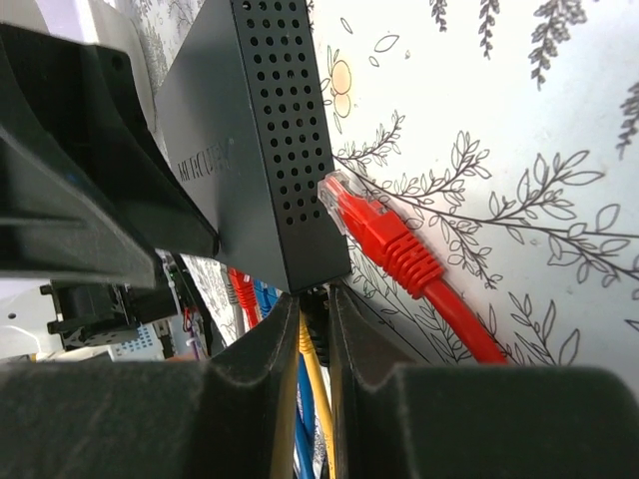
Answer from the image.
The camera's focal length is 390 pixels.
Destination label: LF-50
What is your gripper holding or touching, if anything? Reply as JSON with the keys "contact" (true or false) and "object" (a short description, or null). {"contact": true, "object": "black box with rows of small holes"}
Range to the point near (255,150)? 12.4 cm.
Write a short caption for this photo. Network cables beside a black perforated box
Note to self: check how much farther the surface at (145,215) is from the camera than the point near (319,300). 5.3 cm.
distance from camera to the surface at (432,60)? 8.7 cm.
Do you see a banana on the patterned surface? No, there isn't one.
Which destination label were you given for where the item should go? The destination label is LF-50.
